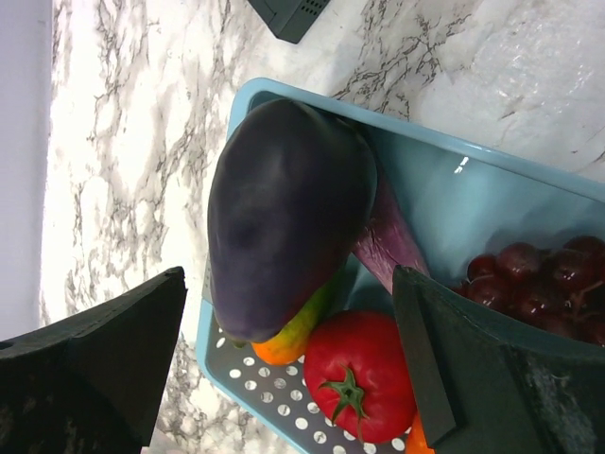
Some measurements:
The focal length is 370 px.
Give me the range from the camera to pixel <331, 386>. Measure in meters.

0.228

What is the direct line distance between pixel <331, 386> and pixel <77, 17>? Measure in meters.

0.426

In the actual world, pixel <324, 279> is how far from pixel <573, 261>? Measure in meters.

0.115

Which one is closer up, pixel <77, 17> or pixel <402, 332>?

pixel <402, 332>

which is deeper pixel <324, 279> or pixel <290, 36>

pixel <290, 36>

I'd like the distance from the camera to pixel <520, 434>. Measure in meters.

0.068

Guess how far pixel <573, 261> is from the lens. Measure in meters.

0.168

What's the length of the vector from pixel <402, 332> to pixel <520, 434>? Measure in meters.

0.070

